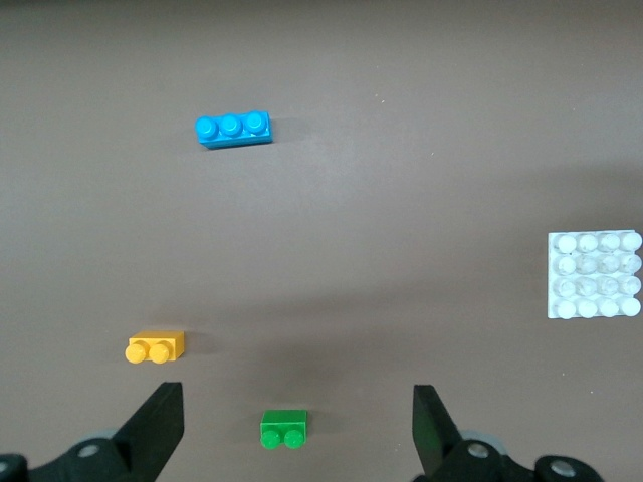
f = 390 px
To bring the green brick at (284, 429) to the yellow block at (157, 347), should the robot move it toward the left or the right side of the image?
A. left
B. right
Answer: A
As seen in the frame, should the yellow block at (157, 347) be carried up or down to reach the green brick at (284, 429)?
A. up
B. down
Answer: B
